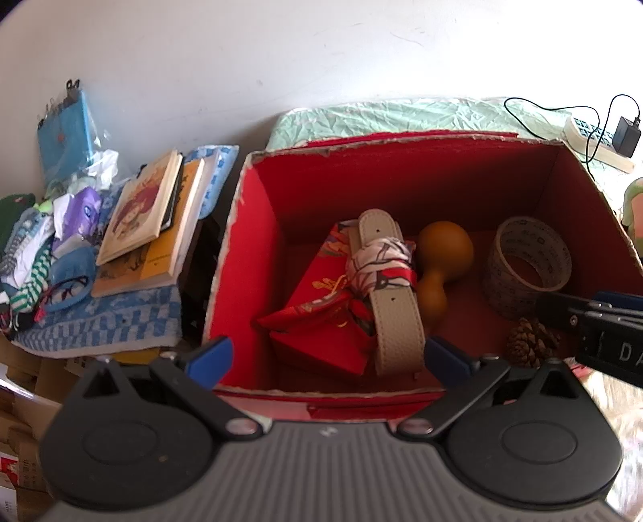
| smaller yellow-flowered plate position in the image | Not in the image |
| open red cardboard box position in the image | <257, 257> |
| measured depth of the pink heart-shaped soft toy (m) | No pink heart-shaped soft toy in this image |
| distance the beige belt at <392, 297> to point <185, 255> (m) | 0.301 |
